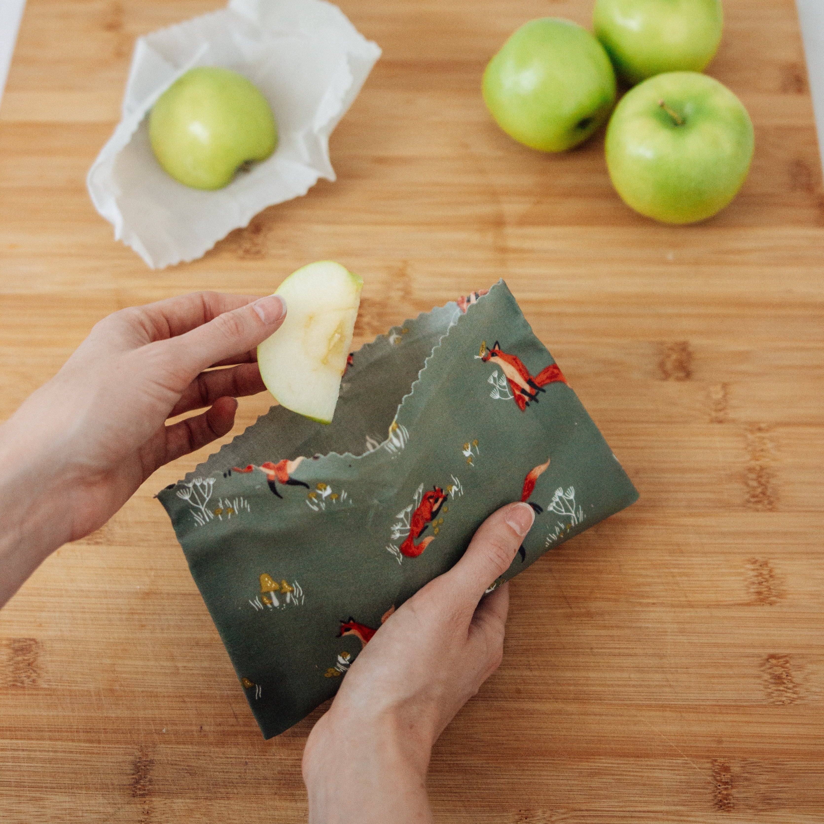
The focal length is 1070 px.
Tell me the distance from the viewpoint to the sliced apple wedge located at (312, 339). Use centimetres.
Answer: 45.9cm
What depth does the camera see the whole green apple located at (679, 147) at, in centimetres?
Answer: 51.3cm
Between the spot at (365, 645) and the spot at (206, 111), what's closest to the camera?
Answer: the spot at (365, 645)
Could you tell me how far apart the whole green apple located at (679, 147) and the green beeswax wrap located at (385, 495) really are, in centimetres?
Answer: 22.7cm
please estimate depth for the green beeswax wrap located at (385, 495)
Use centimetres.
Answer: 43.1cm
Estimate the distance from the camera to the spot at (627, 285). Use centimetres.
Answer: 54.4cm
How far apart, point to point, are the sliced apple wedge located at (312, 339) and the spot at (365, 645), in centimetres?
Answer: 13.1cm
